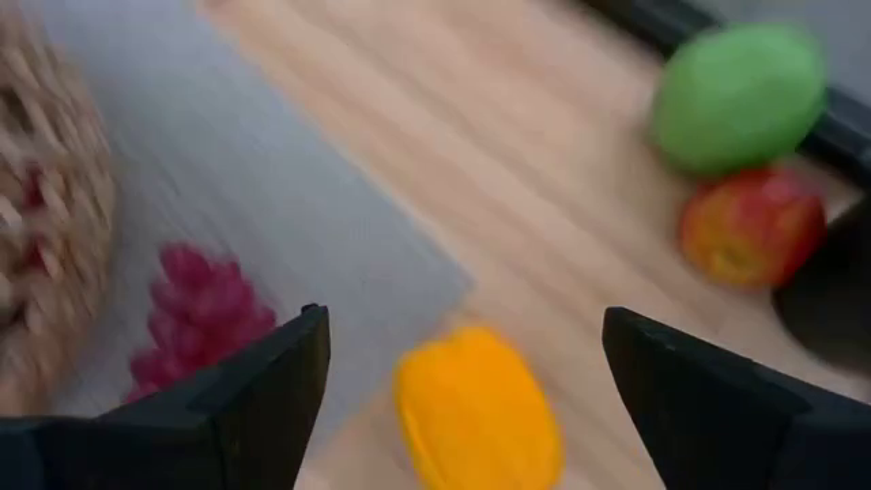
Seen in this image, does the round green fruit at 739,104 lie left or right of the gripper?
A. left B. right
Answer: B
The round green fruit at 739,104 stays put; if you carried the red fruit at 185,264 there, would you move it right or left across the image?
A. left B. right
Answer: B
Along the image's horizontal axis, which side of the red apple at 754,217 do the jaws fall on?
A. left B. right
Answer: A
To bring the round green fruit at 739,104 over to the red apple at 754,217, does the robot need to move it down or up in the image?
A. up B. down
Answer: B
